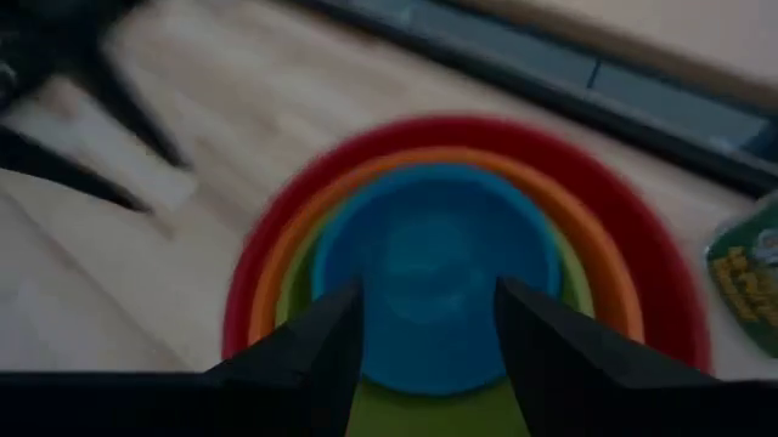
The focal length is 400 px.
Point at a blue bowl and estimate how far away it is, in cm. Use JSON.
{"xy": [439, 230], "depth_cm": 27.1}
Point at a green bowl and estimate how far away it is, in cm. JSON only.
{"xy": [390, 413], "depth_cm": 23.6}
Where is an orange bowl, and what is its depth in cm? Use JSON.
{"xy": [614, 293], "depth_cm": 22.3}
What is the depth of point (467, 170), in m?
0.247
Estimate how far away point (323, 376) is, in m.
0.067
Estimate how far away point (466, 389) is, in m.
0.229
